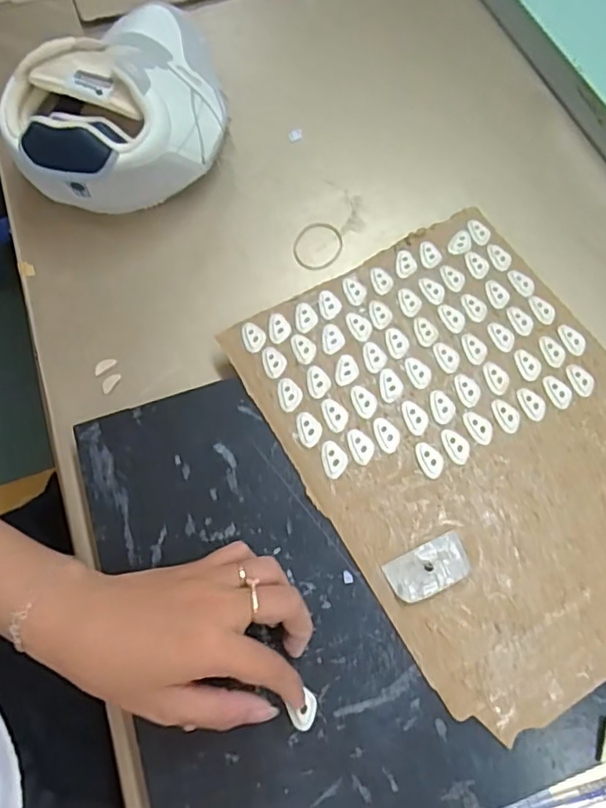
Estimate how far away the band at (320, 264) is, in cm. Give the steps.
Opposite edges: (292, 247), (343, 247)
Physical span ≈ 4.4 cm
Span in pixels = 343 - 292 = 51 px
Focal length ≈ 580 px
Depth = focal length · physical span / span in pixels = 580 · 4.4 / 51 = 50.0 cm
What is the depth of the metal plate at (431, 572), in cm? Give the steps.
Opposite edges: (391, 588), (465, 552)
Physical span ≈ 5.2 cm
Span in pixels = √((465 - 391)² + (588 - 552)²) = 82 px
Depth = focal length · physical span / span in pixels = 580 · 5.2 / 82 = 36.8 cm
